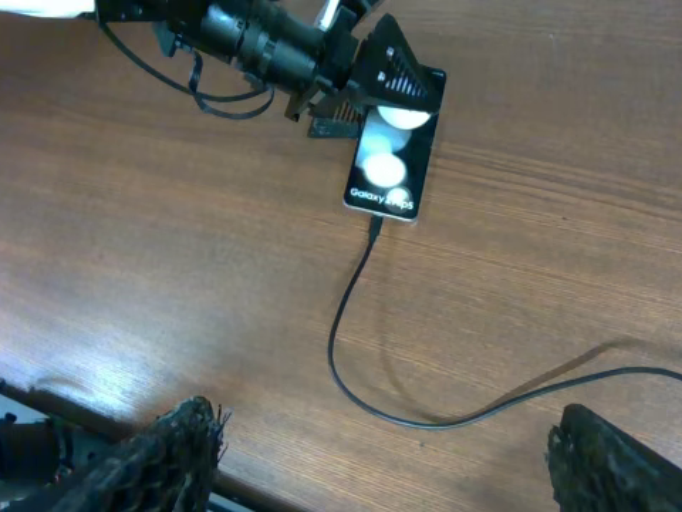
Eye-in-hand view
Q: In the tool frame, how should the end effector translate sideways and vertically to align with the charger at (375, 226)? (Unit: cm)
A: left: 1.5, down: 8.7
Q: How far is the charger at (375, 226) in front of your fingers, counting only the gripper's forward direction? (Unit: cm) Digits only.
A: 33.9
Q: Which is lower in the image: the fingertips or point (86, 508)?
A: point (86, 508)
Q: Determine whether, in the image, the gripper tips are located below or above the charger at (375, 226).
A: below
